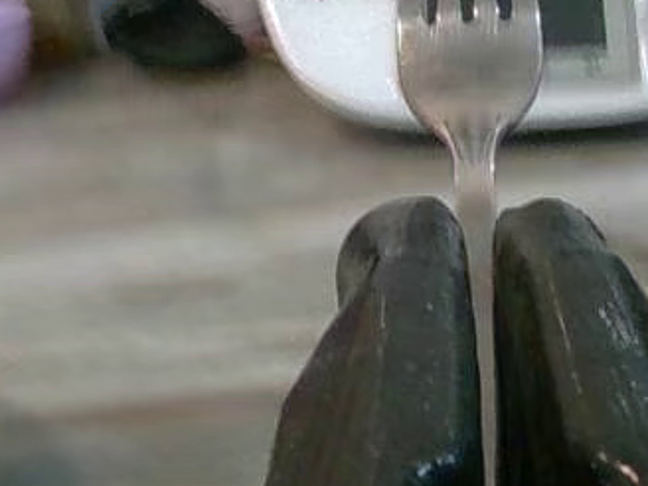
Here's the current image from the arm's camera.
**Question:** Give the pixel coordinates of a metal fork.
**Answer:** column 469, row 74

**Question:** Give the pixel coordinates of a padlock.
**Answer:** Padlock not visible

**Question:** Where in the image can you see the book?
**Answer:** No book visible

